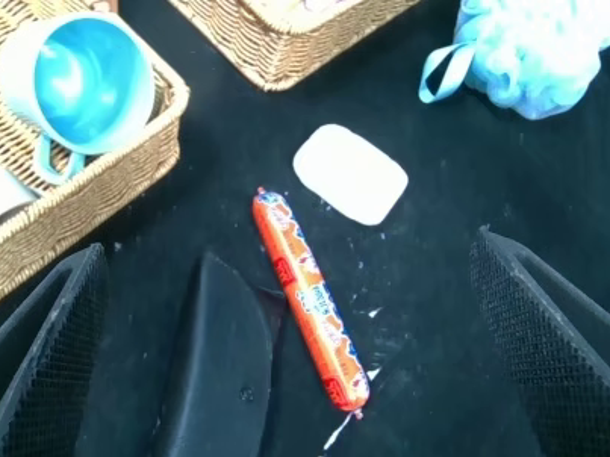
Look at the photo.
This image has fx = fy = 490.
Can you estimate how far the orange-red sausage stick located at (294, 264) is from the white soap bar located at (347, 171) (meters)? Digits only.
0.107

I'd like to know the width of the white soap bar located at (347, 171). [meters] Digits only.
0.088

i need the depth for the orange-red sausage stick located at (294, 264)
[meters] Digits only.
0.339

